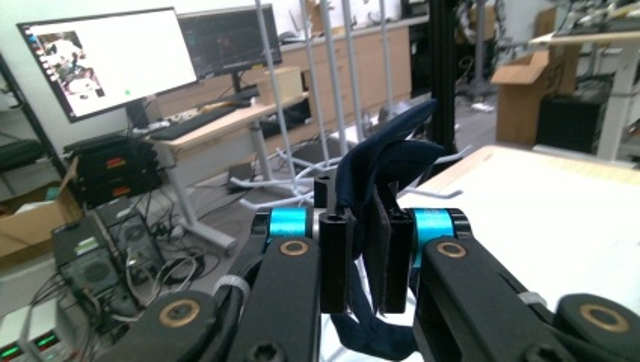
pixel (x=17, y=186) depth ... 233 cm
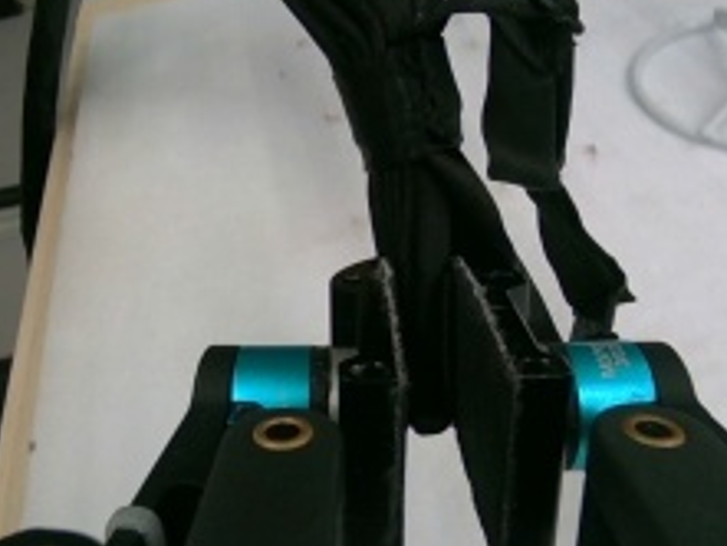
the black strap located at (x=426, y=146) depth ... 11 cm
